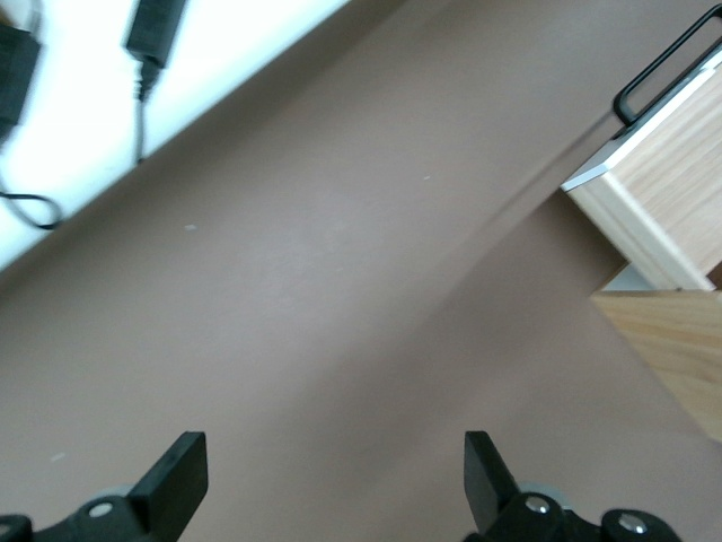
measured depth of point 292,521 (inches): 21.3
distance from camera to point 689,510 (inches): 22.9
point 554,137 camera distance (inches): 22.9
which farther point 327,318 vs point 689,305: point 327,318
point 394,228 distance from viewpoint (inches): 22.1
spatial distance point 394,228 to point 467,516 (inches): 15.0
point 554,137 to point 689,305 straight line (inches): 10.8
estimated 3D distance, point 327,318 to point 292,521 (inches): 10.0
